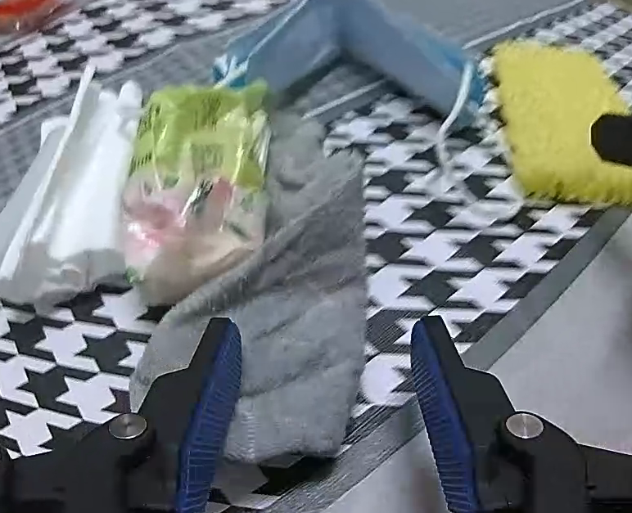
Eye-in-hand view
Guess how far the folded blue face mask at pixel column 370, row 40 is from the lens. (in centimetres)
roughly 22.0 centimetres
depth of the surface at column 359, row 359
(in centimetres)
roughly 13.8 centimetres
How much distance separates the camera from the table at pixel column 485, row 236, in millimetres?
roughly 179 millimetres
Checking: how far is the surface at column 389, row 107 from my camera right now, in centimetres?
roughly 22.9 centimetres
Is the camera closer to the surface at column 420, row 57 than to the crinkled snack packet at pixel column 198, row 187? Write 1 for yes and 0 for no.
0
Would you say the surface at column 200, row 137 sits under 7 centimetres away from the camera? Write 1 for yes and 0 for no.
0
